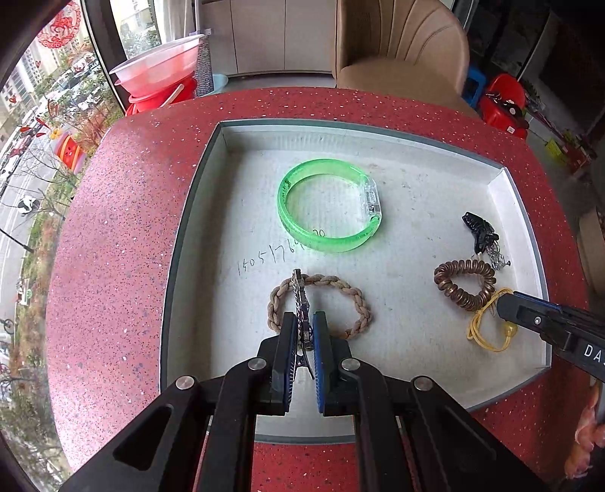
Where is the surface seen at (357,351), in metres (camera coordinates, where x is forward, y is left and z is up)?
(0.135, -0.033, -0.058)

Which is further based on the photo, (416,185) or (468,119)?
(468,119)

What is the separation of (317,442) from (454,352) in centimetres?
11.6

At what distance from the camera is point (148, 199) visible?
17.2cm

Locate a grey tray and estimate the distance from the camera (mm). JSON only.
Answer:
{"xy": [189, 212], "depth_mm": 132}

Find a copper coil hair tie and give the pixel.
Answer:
(461, 284)

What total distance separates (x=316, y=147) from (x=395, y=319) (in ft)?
0.496

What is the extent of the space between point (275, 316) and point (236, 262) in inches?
1.76

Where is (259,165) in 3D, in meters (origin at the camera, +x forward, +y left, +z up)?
(0.182, 0.039, 0.078)

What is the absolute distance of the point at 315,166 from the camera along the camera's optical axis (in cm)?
17.1

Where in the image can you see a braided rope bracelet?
(356,299)

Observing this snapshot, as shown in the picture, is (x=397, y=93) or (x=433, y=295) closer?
(x=433, y=295)

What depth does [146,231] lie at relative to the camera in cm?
16.1

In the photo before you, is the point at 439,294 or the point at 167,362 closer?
the point at 167,362

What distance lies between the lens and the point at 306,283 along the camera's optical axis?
147 mm

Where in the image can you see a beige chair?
(401, 49)

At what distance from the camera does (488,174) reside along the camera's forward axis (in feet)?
0.604

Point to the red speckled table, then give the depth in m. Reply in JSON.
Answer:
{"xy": [114, 265], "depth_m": 0.148}

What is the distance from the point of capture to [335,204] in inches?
6.75

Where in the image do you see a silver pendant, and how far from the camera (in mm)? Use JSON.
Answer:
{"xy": [499, 259], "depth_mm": 164}

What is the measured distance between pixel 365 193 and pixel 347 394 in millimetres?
134

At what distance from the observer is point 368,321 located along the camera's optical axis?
0.141 meters

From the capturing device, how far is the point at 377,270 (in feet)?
0.507
